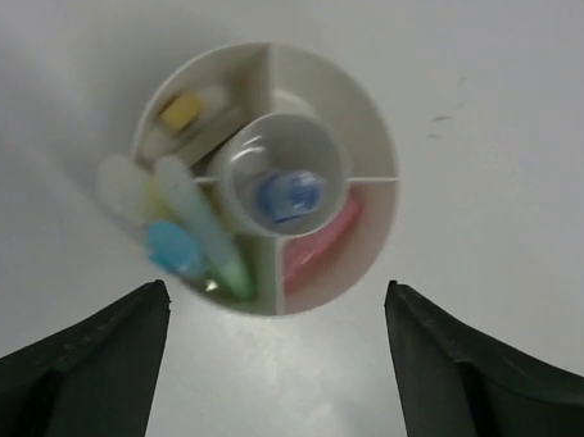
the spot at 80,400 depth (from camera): 9 cm.
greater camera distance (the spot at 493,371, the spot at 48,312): The spot at 48,312.
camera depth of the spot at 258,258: 28 cm.
